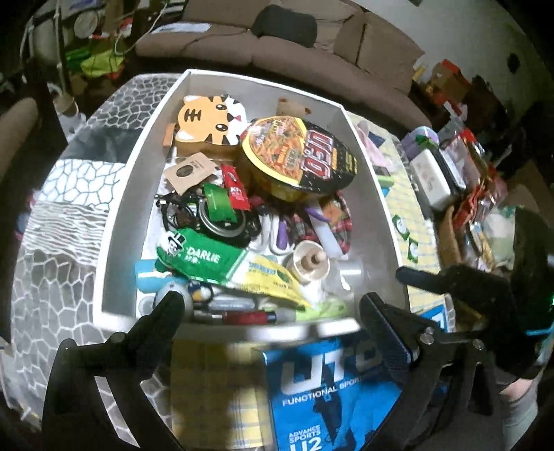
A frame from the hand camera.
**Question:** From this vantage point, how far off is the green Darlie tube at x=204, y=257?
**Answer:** about 20.6cm

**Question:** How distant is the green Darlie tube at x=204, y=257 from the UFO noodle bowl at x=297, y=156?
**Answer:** about 17.4cm

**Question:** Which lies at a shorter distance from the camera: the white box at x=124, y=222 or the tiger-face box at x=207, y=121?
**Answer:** the white box

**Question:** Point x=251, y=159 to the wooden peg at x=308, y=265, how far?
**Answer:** about 14.3cm

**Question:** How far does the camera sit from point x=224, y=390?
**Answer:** about 19.3cm

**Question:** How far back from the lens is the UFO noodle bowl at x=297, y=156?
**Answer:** about 27.0cm

